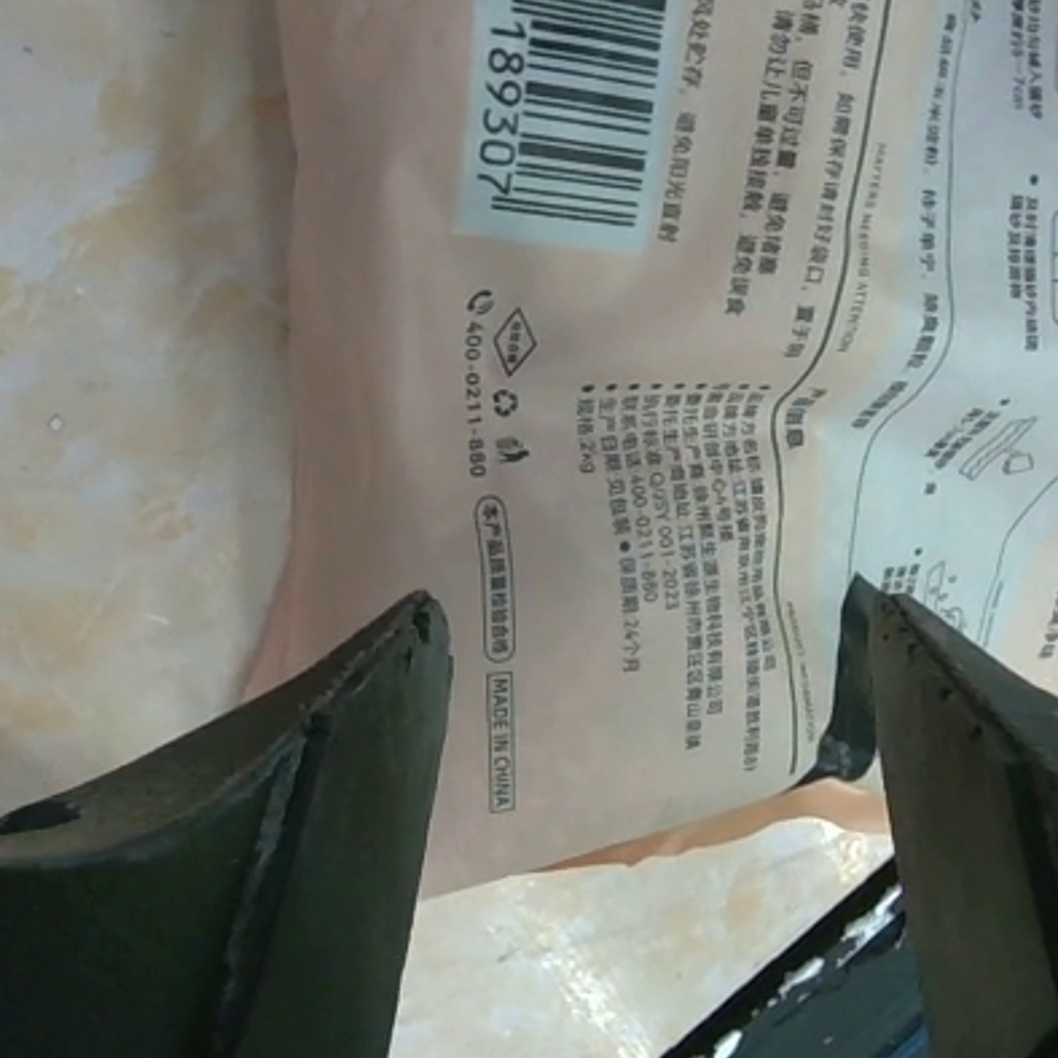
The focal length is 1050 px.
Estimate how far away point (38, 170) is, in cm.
18.3
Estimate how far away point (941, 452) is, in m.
0.205
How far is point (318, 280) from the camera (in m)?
0.176
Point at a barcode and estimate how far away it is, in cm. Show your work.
Position in the image: (573, 41)
Endpoints: (480, 30), (667, 46)
Size in the image = sqrt((667 - 480)^2 + (46 - 30)^2) = 188 px
Actual size ≈ 2.8 cm
Distance = focal length * actual size / size in the image = 1050 * 2.8 / 188 = 15.6 cm
